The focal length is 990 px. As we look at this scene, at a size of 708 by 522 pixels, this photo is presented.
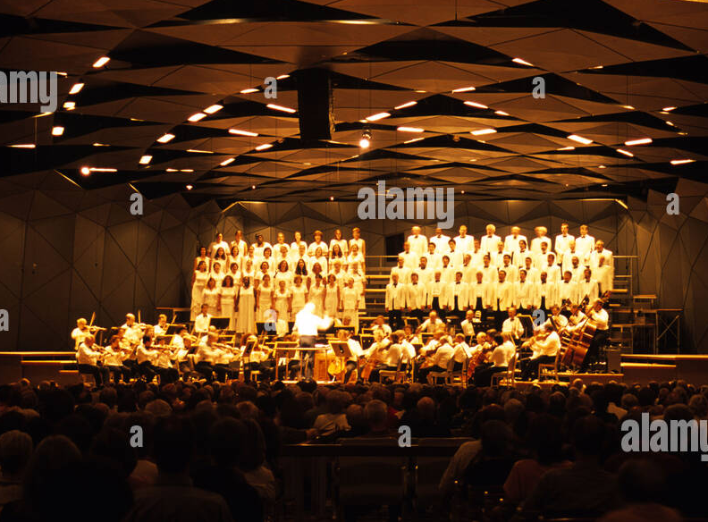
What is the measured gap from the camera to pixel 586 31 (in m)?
16.9

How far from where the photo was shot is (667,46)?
57.3 feet

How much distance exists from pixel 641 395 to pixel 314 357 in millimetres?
16633

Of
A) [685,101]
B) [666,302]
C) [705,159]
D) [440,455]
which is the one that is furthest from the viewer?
[666,302]

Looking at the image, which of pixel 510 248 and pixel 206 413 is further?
pixel 510 248

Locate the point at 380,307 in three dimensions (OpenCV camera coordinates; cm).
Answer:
(103, 182, 3825)

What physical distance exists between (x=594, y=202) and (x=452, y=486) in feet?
121

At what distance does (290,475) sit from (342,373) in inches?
579

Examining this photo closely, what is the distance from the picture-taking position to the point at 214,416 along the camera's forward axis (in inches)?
257

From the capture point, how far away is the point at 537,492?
5.76 m

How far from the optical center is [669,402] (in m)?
11.0

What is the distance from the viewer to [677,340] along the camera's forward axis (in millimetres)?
34919

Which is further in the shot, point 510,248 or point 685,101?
point 510,248

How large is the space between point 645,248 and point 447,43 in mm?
22328

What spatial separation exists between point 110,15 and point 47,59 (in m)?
2.66

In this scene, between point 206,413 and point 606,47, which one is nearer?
point 206,413

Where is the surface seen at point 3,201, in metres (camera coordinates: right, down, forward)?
(-10.79, -1.84, 30.95)

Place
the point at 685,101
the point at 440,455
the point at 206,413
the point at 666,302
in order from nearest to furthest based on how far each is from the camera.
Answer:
the point at 206,413
the point at 440,455
the point at 685,101
the point at 666,302

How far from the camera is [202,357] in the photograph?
2580cm

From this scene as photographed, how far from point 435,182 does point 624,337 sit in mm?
9269

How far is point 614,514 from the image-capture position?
4.60m

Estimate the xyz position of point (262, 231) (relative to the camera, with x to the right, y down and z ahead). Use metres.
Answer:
(-4.05, -1.29, 44.01)

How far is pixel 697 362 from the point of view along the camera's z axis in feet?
79.9
